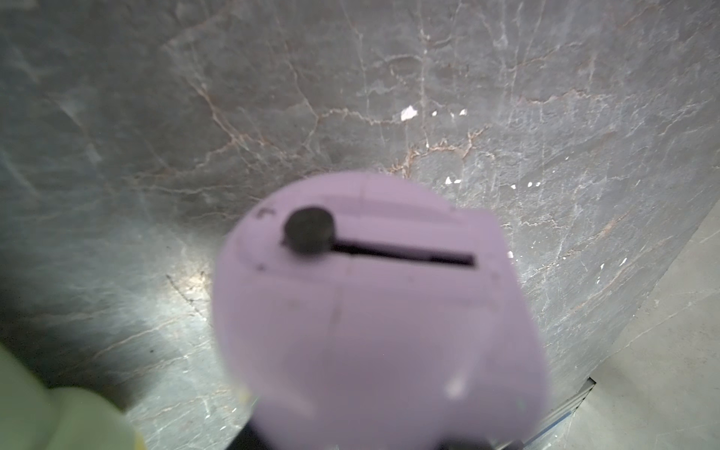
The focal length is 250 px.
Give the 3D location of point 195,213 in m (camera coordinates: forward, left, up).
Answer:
(0.074, 0.048, 0.000)

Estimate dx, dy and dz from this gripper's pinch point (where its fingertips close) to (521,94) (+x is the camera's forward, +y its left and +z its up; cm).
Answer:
(1.1, -6.8, 9.8)

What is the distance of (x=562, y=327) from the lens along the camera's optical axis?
0.26 m

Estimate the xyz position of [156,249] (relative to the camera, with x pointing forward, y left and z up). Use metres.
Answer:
(0.074, 0.060, -0.010)

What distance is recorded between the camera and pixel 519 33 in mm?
93

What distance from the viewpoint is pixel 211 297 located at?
86mm

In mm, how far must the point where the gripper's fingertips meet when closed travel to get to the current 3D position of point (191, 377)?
66

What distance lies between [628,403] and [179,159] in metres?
0.76

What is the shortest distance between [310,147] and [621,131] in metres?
0.19

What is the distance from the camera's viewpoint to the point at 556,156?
0.13 meters

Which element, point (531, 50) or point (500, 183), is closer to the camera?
point (531, 50)

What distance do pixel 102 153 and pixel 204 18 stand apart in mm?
39

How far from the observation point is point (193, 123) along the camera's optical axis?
0.213ft

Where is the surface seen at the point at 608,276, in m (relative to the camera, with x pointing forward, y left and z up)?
(0.256, -0.253, -0.059)

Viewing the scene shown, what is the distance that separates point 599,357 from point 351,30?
1.904ft

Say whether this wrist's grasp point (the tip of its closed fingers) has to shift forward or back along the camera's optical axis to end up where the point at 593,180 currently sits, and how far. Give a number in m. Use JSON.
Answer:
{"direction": "forward", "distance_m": 0.065}

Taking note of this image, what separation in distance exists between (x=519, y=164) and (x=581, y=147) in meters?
0.05

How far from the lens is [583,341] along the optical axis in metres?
0.32

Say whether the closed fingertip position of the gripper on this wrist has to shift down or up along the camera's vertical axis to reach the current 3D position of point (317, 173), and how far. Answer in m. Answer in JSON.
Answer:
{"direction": "up", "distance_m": 0.063}

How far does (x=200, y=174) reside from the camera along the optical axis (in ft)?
0.23

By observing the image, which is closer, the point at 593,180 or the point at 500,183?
the point at 500,183

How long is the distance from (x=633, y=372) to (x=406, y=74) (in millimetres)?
684

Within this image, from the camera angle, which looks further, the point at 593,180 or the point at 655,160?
the point at 655,160

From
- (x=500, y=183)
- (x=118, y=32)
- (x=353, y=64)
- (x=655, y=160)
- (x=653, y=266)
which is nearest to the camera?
(x=118, y=32)

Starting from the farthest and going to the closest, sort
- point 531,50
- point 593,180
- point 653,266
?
point 653,266
point 593,180
point 531,50

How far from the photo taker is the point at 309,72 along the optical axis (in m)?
0.07

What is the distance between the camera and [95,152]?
6.0 centimetres
